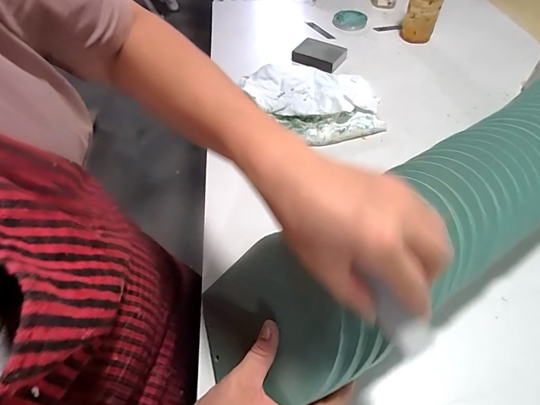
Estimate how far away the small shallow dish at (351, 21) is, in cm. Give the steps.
Endpoints: (332, 20), (367, 20)
Physical span ≈ 8.8 cm
Apparent span = 367 − 332 = 35 px
Focal length ≈ 330 px
Distance = focal length × physical span ÷ apparent span = 330 × 8.8 ÷ 35 = 83.0 cm
